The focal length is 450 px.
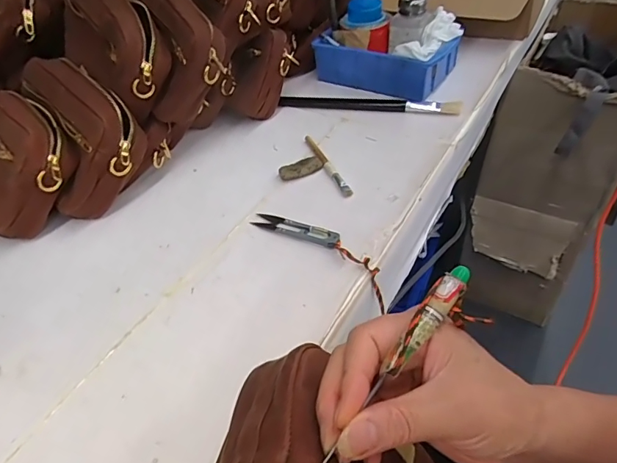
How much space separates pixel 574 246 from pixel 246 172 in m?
0.81

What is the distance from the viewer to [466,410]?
0.22 meters

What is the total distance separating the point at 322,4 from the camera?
2.327ft

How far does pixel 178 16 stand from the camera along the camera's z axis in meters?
0.51

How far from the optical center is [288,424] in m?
0.23

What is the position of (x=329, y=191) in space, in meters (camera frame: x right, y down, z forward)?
(0.024, -0.047, 0.525)

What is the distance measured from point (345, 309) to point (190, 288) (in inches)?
5.97

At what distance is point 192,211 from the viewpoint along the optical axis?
1.751 feet

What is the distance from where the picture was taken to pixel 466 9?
933mm

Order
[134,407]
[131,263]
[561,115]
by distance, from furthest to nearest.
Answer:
[561,115] > [131,263] > [134,407]

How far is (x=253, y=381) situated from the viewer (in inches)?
10.97

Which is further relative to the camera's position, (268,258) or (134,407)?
(268,258)

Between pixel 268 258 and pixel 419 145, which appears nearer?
pixel 268 258

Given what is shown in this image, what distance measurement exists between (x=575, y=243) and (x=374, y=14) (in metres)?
0.68

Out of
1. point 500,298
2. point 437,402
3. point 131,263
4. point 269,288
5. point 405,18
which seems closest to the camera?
point 437,402

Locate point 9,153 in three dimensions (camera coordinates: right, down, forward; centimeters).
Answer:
(-31.4, -8.2, 47.6)

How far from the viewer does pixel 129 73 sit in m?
0.51

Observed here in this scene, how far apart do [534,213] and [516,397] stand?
898 millimetres

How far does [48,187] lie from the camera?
0.48 meters

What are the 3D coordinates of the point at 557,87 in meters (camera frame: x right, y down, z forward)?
(0.449, -0.260, 0.808)

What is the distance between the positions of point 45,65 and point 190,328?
387mm

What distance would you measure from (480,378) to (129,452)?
0.25m

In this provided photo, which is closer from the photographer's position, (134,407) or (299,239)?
(134,407)
